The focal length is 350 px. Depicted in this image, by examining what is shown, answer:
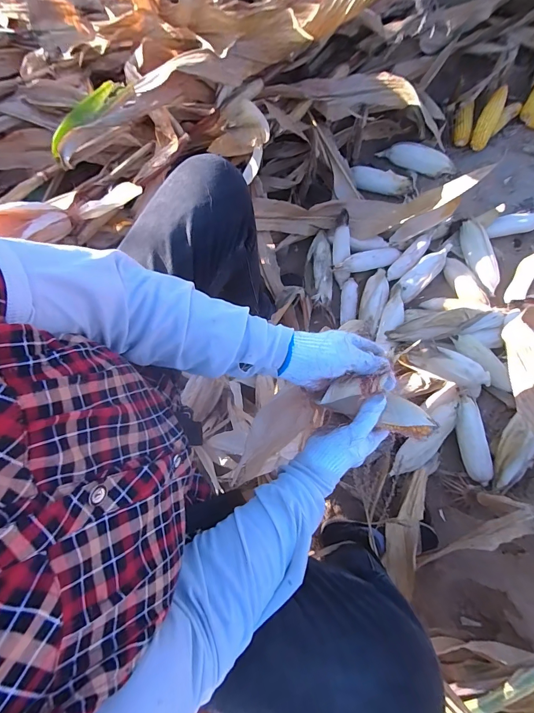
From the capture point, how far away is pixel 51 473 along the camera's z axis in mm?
232

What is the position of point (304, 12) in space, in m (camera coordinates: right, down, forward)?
(0.062, -0.545, 0.545)

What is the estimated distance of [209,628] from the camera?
0.308m

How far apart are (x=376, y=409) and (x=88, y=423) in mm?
329

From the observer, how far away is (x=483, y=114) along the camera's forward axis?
99.0 cm

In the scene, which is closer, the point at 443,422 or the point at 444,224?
the point at 443,422

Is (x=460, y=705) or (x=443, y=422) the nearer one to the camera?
(x=460, y=705)

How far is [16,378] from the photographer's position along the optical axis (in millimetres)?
224

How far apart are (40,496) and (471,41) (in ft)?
4.655

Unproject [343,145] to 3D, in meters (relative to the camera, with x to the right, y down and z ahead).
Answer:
(0.218, -0.592, 0.960)

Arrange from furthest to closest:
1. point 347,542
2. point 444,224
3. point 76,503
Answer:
point 444,224
point 347,542
point 76,503

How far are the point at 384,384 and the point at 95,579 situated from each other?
1.102ft

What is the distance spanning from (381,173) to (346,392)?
839 millimetres

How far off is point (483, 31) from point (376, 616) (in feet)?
4.658

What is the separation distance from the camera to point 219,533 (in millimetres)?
385

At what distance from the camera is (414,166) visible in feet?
3.390

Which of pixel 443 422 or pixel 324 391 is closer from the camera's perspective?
pixel 324 391

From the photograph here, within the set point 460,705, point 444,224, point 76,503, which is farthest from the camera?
point 444,224

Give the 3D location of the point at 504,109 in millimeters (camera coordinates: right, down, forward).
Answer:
(732, -760, 1023)

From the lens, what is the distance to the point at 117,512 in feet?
0.856

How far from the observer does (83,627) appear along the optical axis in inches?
8.48

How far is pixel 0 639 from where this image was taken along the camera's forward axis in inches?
6.99

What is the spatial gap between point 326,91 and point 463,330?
662mm
